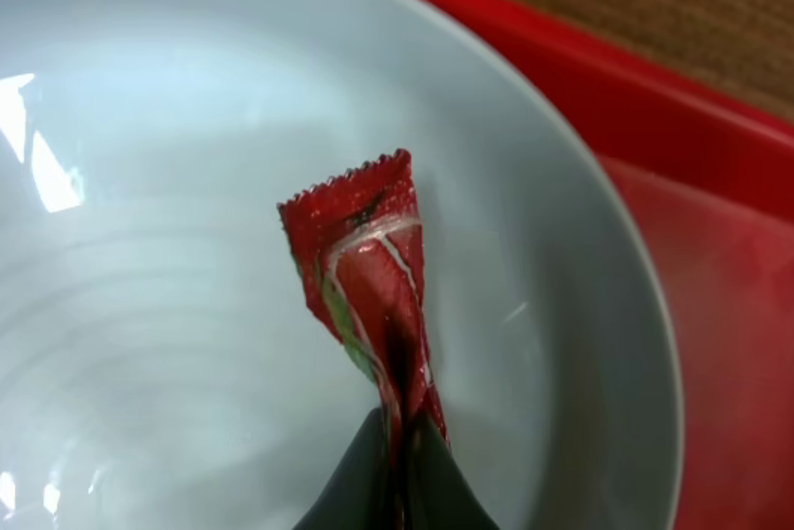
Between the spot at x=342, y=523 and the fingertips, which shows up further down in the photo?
the spot at x=342, y=523
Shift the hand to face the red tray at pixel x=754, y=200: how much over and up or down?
right 7.9 centimeters, up 3.7 centimeters
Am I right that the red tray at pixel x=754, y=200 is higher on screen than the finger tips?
yes
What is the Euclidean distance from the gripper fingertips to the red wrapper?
4.3 centimeters
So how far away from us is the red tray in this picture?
10.7 centimeters
